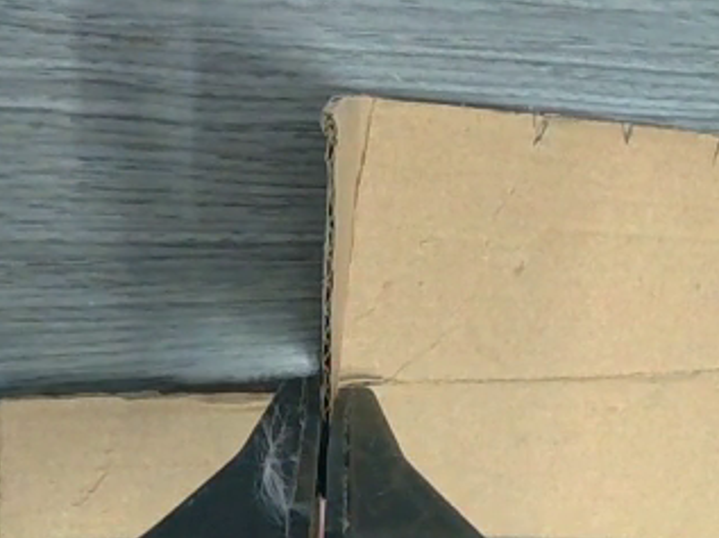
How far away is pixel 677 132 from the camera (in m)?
0.208

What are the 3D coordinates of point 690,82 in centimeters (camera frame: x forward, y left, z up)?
(20.7, -7.6, 4.2)

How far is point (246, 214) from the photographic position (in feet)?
0.561

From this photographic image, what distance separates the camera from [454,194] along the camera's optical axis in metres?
0.188

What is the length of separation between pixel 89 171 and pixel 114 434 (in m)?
0.051

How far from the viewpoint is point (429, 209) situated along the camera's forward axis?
0.611 feet

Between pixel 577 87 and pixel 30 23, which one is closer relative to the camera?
pixel 30 23

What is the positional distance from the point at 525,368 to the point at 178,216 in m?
0.088

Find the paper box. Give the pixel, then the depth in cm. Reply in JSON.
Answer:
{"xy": [665, 266], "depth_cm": 21.5}

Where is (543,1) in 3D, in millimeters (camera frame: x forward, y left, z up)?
(187, -38, 55)

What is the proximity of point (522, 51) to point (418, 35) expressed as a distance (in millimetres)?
25

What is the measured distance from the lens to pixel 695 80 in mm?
207

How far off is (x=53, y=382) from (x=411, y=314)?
7.4 centimetres

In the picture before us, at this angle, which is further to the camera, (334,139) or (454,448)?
(454,448)

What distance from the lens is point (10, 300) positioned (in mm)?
157

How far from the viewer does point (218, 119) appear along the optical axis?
165 millimetres

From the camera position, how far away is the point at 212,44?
16.1cm

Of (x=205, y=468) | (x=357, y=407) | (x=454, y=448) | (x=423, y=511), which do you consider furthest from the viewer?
(x=454, y=448)
